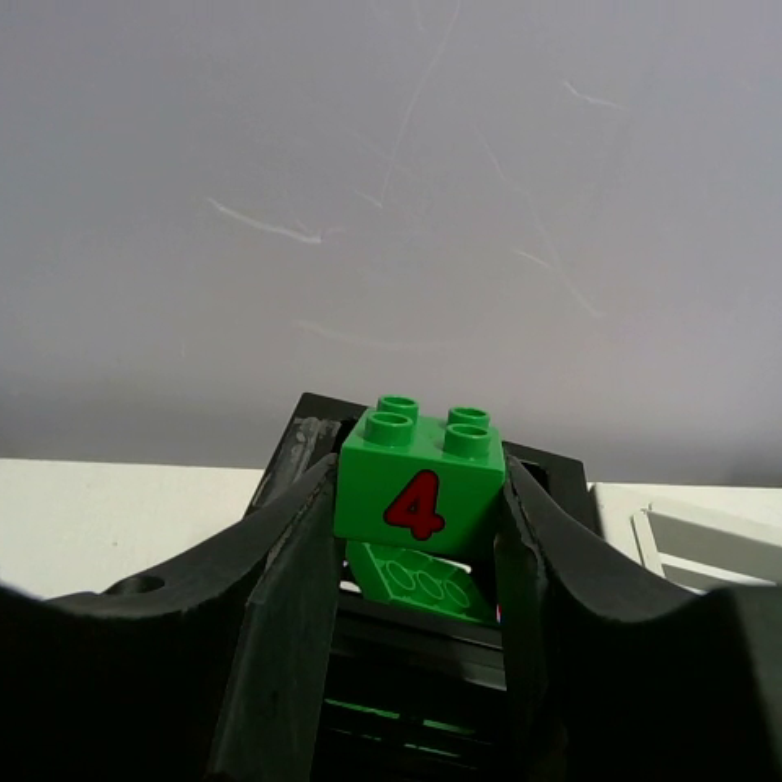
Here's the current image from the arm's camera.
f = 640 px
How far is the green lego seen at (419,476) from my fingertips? Approx. 2.8 cm.
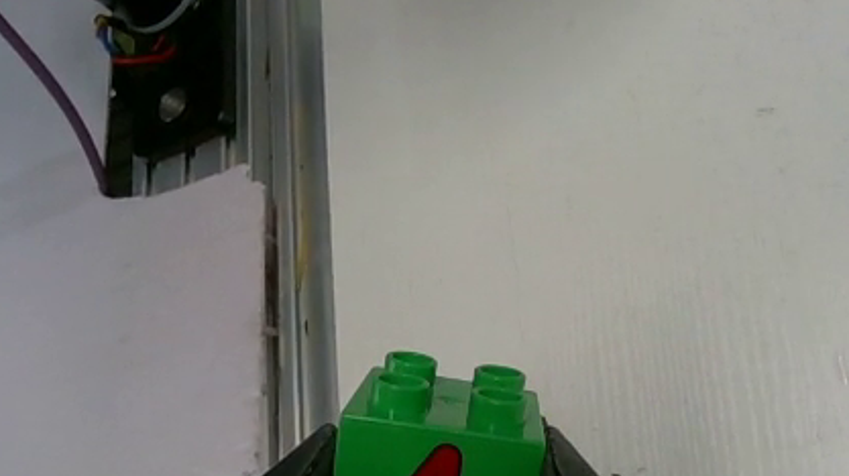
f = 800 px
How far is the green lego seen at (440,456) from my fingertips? Approx. 2.7 cm.
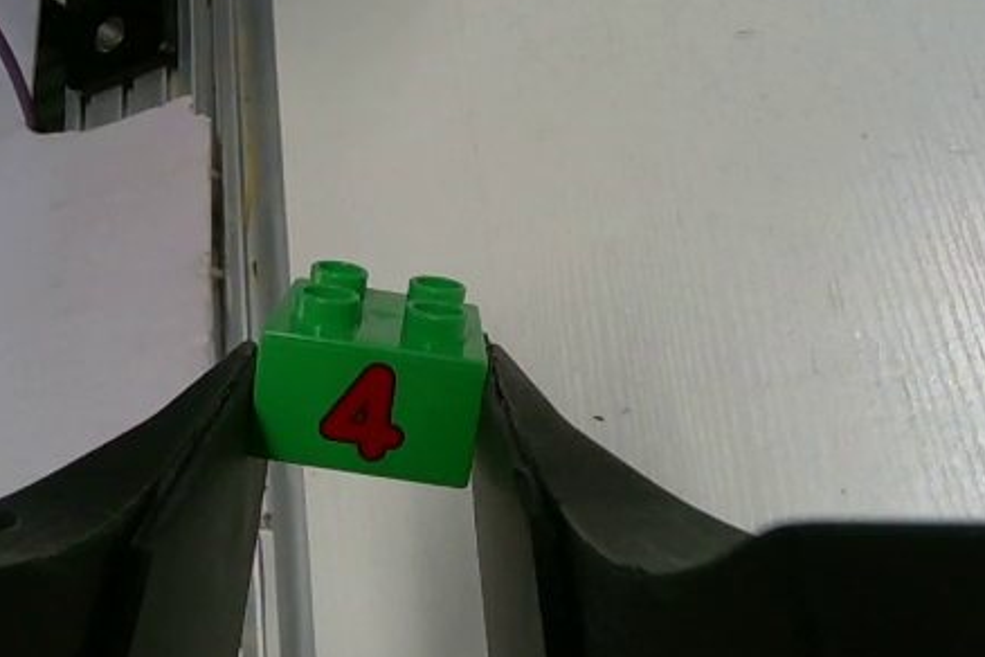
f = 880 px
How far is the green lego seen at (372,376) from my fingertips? Approx. 2.7 cm.
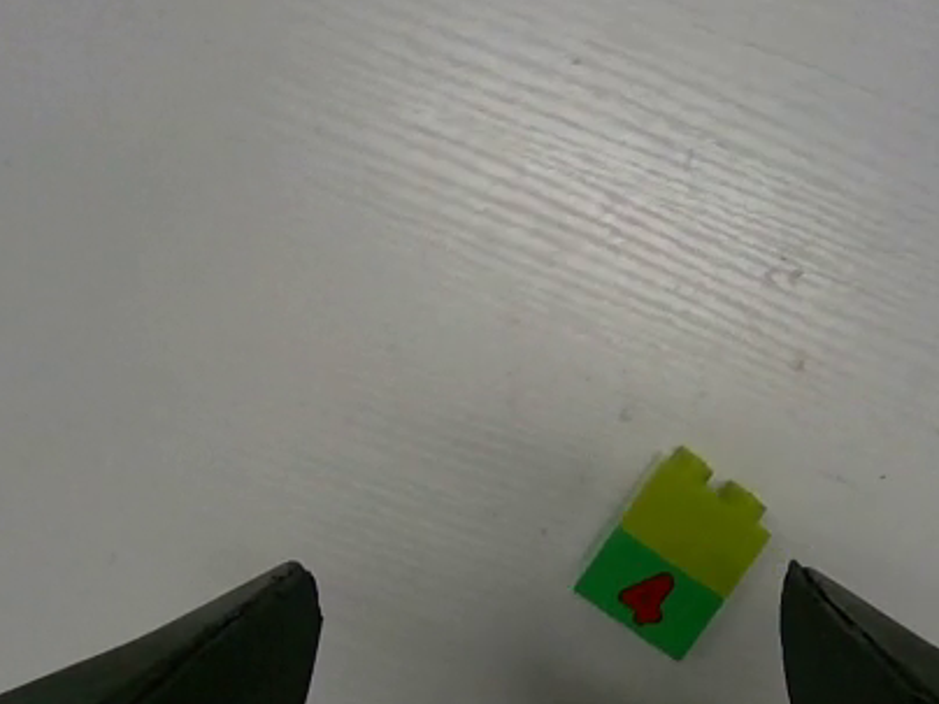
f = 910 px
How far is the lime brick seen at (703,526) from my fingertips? Approx. 7.6 cm.
